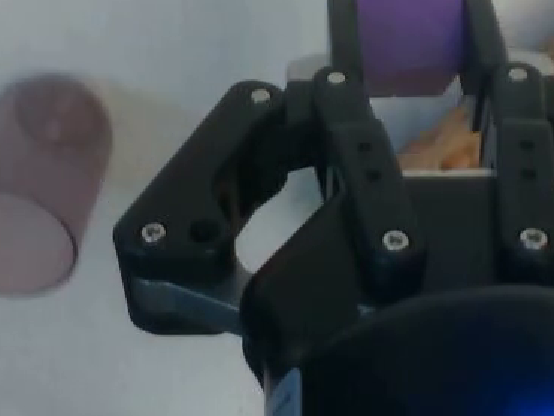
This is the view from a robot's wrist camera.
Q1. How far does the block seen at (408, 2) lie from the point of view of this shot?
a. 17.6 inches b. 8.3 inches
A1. b

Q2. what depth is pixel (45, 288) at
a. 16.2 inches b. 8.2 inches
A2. a

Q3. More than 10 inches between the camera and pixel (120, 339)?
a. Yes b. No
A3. a

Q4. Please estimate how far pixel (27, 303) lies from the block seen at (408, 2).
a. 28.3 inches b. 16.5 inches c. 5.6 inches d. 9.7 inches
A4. b

